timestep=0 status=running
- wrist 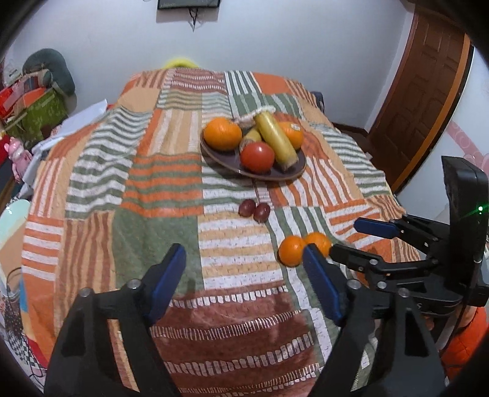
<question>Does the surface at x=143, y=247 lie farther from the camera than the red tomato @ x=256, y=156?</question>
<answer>nope</answer>
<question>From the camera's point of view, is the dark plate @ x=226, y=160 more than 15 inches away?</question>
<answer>nope</answer>
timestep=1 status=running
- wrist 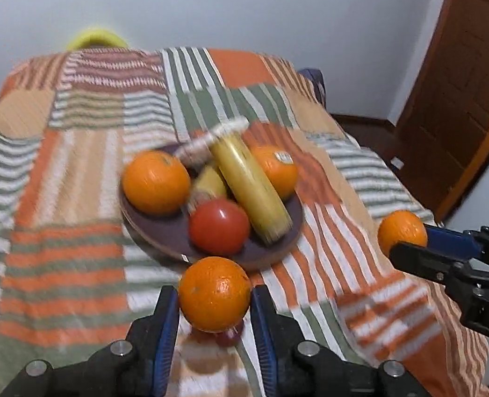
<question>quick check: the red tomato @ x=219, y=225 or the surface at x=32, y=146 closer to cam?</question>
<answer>the red tomato @ x=219, y=225</answer>
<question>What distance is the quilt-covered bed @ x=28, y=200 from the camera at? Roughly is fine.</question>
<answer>9 inches</answer>
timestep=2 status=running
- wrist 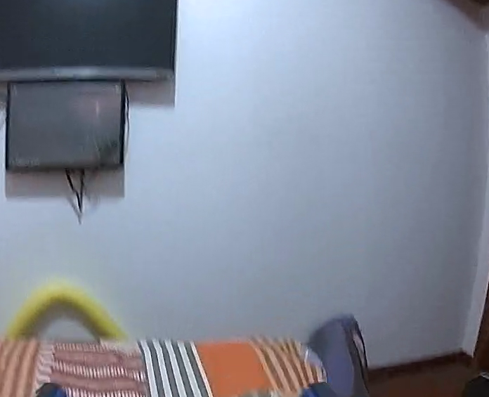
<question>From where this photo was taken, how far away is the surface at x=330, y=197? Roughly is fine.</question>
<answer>68 inches</answer>
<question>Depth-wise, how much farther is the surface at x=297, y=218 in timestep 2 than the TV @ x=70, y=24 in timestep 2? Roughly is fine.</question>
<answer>17 inches</answer>
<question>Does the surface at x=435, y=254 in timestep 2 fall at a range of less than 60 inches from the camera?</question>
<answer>nope</answer>
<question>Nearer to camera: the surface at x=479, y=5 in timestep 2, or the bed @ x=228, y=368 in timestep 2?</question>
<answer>the bed @ x=228, y=368 in timestep 2</answer>
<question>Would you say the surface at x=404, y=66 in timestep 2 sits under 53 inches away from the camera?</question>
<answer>nope</answer>
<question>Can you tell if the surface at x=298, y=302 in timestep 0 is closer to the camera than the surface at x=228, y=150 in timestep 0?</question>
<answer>yep</answer>
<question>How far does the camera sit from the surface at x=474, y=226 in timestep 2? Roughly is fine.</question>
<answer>82 inches</answer>
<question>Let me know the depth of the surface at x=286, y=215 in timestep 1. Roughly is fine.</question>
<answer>10 inches</answer>
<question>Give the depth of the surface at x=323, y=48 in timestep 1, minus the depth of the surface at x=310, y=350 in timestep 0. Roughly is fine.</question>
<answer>53 inches</answer>
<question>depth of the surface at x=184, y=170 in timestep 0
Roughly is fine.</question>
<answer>11 inches</answer>
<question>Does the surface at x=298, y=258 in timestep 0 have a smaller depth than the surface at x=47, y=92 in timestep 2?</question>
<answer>yep</answer>
